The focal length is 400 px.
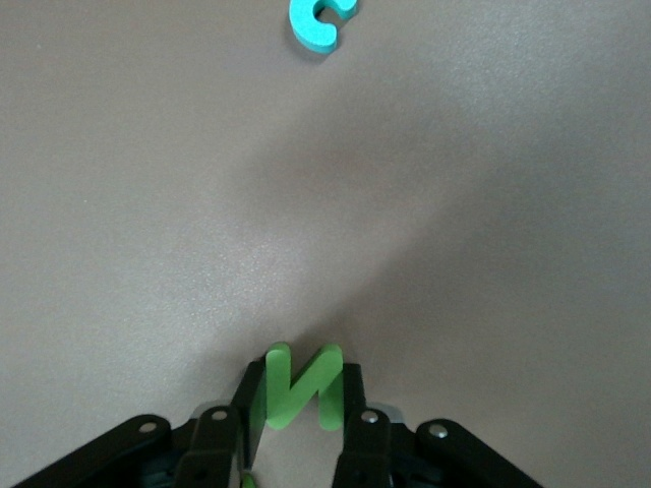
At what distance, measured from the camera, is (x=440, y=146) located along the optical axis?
0.494ft

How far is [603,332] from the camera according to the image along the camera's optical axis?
153 millimetres

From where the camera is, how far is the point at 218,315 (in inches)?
6.17

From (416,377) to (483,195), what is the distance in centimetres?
7.6

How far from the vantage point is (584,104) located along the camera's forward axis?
14.9 centimetres

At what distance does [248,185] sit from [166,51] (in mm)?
61

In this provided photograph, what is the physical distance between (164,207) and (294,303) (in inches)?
2.50

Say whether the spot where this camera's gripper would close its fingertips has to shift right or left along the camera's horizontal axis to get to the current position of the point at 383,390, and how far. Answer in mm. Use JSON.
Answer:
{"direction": "right", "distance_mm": 32}

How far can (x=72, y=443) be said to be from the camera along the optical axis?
0.161 m

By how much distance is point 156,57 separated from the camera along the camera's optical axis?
0.151 metres

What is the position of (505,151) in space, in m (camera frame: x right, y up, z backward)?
(0.068, 0.037, -0.150)

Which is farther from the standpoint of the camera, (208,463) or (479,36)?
(479,36)

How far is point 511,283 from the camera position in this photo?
0.153 m

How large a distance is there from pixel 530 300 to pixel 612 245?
38 mm

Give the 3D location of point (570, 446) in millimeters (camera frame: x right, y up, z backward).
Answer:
(97, -79, -156)

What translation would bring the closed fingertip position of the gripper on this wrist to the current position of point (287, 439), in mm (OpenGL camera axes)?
(-6, -15, 5)

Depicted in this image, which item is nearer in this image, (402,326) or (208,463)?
(208,463)

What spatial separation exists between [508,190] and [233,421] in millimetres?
126

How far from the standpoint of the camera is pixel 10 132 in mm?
154

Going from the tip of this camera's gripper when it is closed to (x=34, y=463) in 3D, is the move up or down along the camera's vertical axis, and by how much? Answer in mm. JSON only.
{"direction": "down", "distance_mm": 27}

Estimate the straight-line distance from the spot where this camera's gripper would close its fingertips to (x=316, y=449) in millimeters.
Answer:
21

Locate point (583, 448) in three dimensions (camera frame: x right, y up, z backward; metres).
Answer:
(0.102, -0.080, -0.156)

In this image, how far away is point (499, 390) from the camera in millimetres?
156

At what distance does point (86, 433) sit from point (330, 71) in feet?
0.576

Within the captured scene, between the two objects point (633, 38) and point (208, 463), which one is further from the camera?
point (633, 38)
